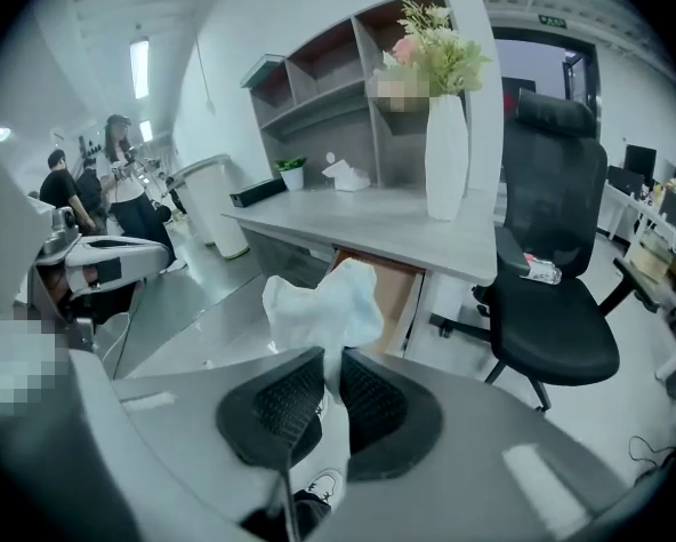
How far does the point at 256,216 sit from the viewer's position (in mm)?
521

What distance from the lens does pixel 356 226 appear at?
31.7cm

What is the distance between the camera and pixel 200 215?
3.448ft

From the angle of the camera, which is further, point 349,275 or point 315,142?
point 315,142

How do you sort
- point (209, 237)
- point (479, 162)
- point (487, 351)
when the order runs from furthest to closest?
point (209, 237)
point (487, 351)
point (479, 162)

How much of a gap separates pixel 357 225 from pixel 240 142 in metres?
1.348

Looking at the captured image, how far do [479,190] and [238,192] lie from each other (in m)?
0.918

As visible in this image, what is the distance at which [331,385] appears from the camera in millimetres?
105

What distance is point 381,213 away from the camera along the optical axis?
1.155 ft

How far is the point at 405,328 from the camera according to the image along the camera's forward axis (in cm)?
27.7

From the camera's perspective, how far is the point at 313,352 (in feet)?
0.325

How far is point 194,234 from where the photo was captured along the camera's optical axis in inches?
83.65

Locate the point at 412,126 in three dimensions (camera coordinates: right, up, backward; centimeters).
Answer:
(23.5, 44.7, -41.5)

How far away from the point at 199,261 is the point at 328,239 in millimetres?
1676

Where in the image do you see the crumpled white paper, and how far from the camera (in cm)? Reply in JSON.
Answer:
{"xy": [321, 301], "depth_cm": 11.0}

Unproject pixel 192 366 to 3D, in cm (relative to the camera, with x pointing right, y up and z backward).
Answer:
(-76.1, -51.1, -68.3)

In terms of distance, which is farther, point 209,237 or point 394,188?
point 209,237

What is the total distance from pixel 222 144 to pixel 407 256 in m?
1.880
